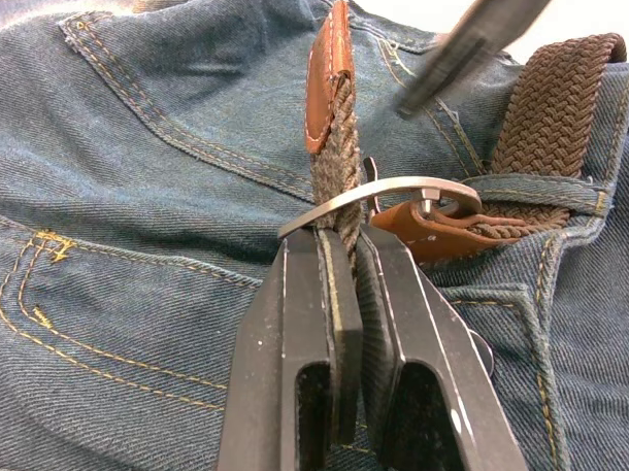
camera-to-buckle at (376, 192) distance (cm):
8
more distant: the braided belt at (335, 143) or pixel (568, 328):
pixel (568, 328)
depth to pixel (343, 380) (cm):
6
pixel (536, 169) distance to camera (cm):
13
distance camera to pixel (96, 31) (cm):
15
